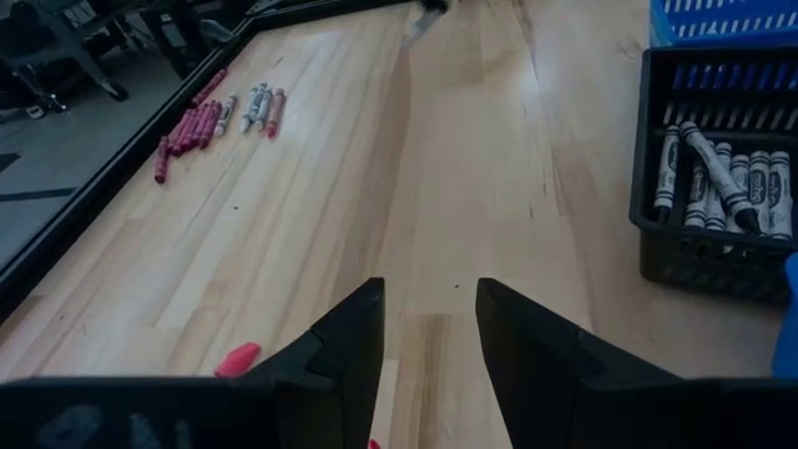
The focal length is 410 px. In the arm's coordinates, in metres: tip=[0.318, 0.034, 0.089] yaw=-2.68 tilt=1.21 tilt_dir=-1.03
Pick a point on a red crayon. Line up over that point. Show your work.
Red crayon: at (162, 162)
Going straight down, the gripper lands at: (473, 436)
Offset right in the picture ≈ -0.260 m
Offset up in the picture ≈ 0.263 m
Picture right, in the arm's axes = (cos(yaw), sin(yaw)) = (cos(-2.68), sin(-2.68)) = (-0.895, -0.445)
Picture up, in the arm's axes = (-sin(yaw), cos(yaw)) = (0.445, -0.895)
Move = offset right · picture right + offset up · picture up = -0.260 · (-0.895, -0.445) + 0.263 · (0.445, -0.895) = (0.350, -0.120) m
Goal = tip + move = (0.318, 0.034) + (0.350, -0.120) = (0.668, -0.086) m
Length of the move = √(0.350² + (-0.120)²) = 0.370 m
Already lined up (within 0.02 m)? 0.370 ≥ 0.02, so no
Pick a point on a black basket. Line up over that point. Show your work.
Black basket: at (725, 87)
Going straight down, the gripper lands at: (473, 436)
Offset right in the picture ≈ 0.180 m
Offset up in the picture ≈ 0.167 m
Picture right, in the arm's axes = (cos(yaw), sin(yaw)) = (cos(-2.68), sin(-2.68)) = (-0.895, -0.445)
Picture up, in the arm's axes = (-sin(yaw), cos(yaw)) = (0.445, -0.895)
Move = offset right · picture right + offset up · picture up = 0.180 · (-0.895, -0.445) + 0.167 · (0.445, -0.895) = (-0.087, -0.230) m
Goal = tip + move = (0.318, 0.034) + (-0.087, -0.230) = (0.231, -0.196) m
Length of the move = √((-0.087)² + (-0.230)²) = 0.246 m
Already lined up (within 0.02 m)? 0.246 ≥ 0.02, so no
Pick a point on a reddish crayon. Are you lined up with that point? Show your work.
Reddish crayon: at (278, 100)
Going straight down, the gripper lands at: (473, 436)
Offset right in the picture ≈ -0.157 m
Offset up in the picture ≈ 0.344 m
Picture right, in the arm's axes = (cos(yaw), sin(yaw)) = (cos(-2.68), sin(-2.68)) = (-0.895, -0.445)
Picture up, in the arm's axes = (-sin(yaw), cos(yaw)) = (0.445, -0.895)
Move = offset right · picture right + offset up · picture up = -0.157 · (-0.895, -0.445) + 0.344 · (0.445, -0.895) = (0.294, -0.238) m
Goal = tip + move = (0.318, 0.034) + (0.294, -0.238) = (0.612, -0.204) m
Length of the move = √(0.294² + (-0.238)²) = 0.378 m
Lined up (within 0.02 m)? 0.378 ≥ 0.02, so no
